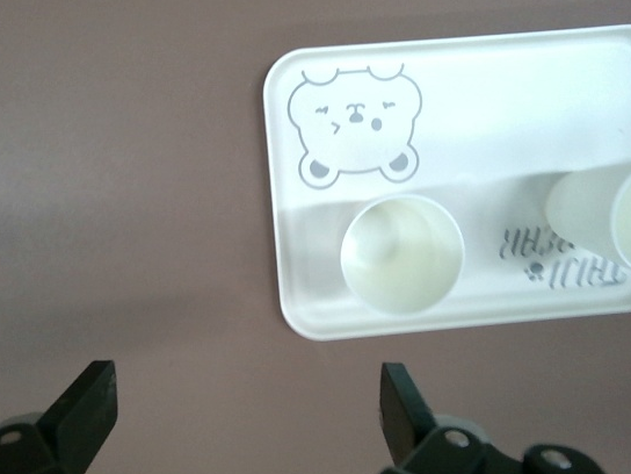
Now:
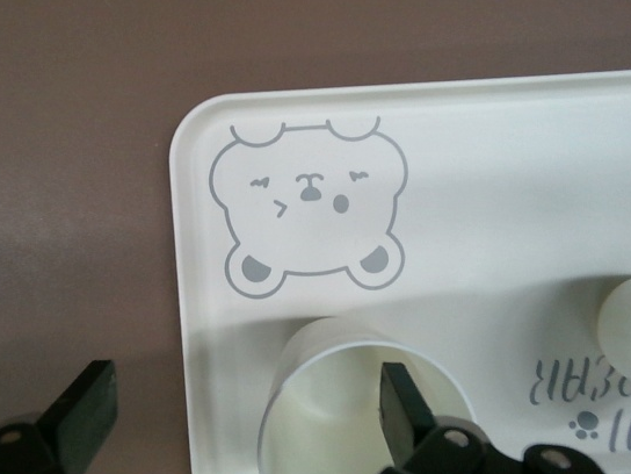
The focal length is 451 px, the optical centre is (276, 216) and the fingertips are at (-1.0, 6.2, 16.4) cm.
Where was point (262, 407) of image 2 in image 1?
[324, 260]
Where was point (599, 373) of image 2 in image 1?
[546, 237]
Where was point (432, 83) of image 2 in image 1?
[440, 38]
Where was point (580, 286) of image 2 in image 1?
[535, 179]
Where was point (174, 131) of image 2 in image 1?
[265, 76]
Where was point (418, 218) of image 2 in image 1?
[428, 134]
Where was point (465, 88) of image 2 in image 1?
[463, 43]
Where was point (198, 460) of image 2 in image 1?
[283, 295]
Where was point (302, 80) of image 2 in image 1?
[350, 38]
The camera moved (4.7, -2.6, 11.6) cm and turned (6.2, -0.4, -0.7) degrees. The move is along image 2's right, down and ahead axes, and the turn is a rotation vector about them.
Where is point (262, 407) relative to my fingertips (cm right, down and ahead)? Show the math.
In image 1: (324, 260)
Lens distortion: small
With the camera's turn undone = (324, 260) rotated by (-6.2, 0.4, 0.7) degrees = (327, 311)
Parallax in y = 311 - 407 = -96 px
Pixels from centre = 311 - 216 = 95 px
Depth = (focal length * move down - pixels from centre * move ahead) / parallax = (451 * (-2.6) - 95 * 11.6) / (-96) = (-1172.6 - 1102) / (-96) = -2274.6 / (-96) = 23.7 cm
Right of the camera = (x - centre x) * depth / focal length = (262 - 276) * 23.7 / 451 = -0.7 cm
Down from the camera = (y - centre y) * depth / focal length = (407 - 216) * 23.7 / 451 = 10.0 cm
From the fingertips = (right, down, depth) - fingertips = (-0.7, 10.0, 23.7) - (-1.0, 6.2, 16.4) = (0.3, 3.8, 7.3) cm
Between the fingers? no
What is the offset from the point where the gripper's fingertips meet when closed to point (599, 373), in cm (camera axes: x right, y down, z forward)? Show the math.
In image 1: (546, 237)
Lens distortion: small
With the camera's turn undone = (546, 237) rotated by (-6.2, 0.4, 0.7) degrees = (553, 290)
Parallax in y = 290 - 373 = -83 px
Pixels from centre = 290 - 216 = 74 px
Depth = (focal length * move down - pixels from centre * move ahead) / parallax = (451 * (-2.6) - 74 * 11.6) / (-83) = (-1172.6 - 858.4) / (-83) = -2031 / (-83) = 24.5 cm
Right of the camera: about 17.8 cm
Down from the camera: about 8.6 cm
From the fingertips = (right, down, depth) - fingertips = (17.8, 8.6, 24.5) - (-1.0, 6.2, 16.4) = (18.8, 2.4, 8.1) cm
Between the fingers? no
